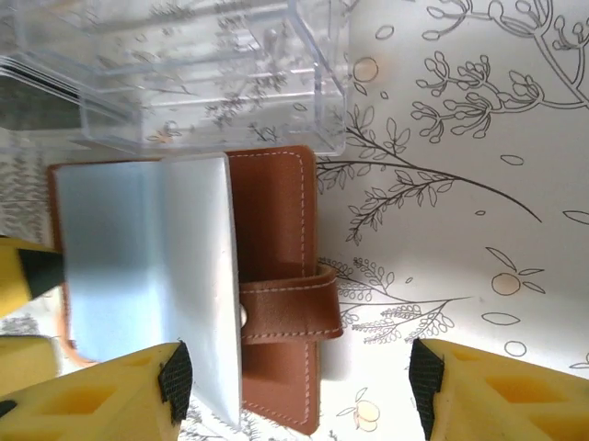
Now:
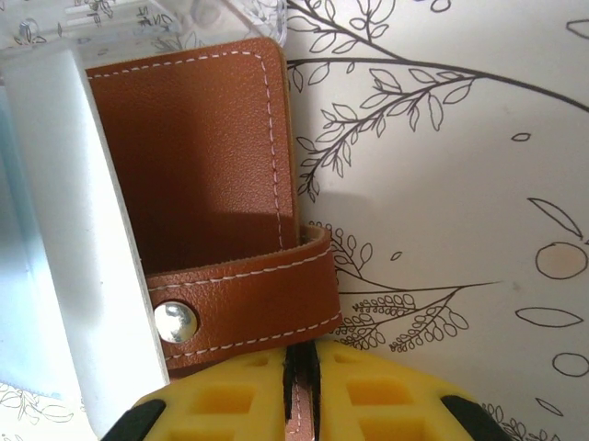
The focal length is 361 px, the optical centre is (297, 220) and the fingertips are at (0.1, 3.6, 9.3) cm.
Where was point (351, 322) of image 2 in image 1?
[379, 323]
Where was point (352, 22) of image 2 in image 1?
[384, 143]
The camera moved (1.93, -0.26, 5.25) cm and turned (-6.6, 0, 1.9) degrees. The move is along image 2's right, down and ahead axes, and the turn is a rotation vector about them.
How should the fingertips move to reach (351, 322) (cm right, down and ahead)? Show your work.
In image 1: (379, 323)
Lens distortion: small
With the camera's turn undone = (379, 323) rotated by (6.6, 0, -1.9) degrees = (380, 277)
Parallax in y = 277 − 322 = -45 px
Pixels from centre = 277 − 220 = 57 px
Depth = (focal length × move down − pixels from centre × move ahead) / parallax = (361 × (-0.26) − 57 × 5.25) / (-45) = (-93.86 − 299.25) / (-45) = -393.11 / (-45) = 8.7 cm
Right of the camera = (x − centre x) × depth / focal length = (351 − 297) × 8.7 / 361 = 1.3 cm
Down from the camera = (y − centre y) × depth / focal length = (322 − 220) × 8.7 / 361 = 2.5 cm
Offset = (right, down, depth) − fingertips = (1.3, 2.5, 8.7) − (0.1, 3.6, 9.3) = (1.2, -1.1, -0.6) cm
If I closed now, would that point be between the fingertips? maybe
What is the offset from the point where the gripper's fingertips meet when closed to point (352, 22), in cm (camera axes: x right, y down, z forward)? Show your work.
In image 1: (384, 143)
Lens distortion: small
With the camera's turn undone = (384, 143) rotated by (6.6, 0, -1.9) degrees = (383, 95)
Parallax in y = 95 − 22 = 73 px
Pixels from centre = 95 − 220 = -125 px
Depth = (focal length × move down − pixels from centre × move ahead) / parallax = (361 × (-0.26) − (-125) × 5.25) / 73 = (-93.86 − (-656.25)) / 73 = 562.39 / 73 = 7.7 cm
Right of the camera = (x − centre x) × depth / focal length = (352 − 297) × 7.7 / 361 = 1.2 cm
Down from the camera = (y − centre y) × depth / focal length = (22 − 220) × 7.7 / 361 = -4.2 cm
Offset = (right, down, depth) − fingertips = (1.2, -4.2, 7.7) − (0.1, 3.6, 9.3) = (1.1, -7.8, -1.6) cm
If I closed now, would that point be between the fingertips? no
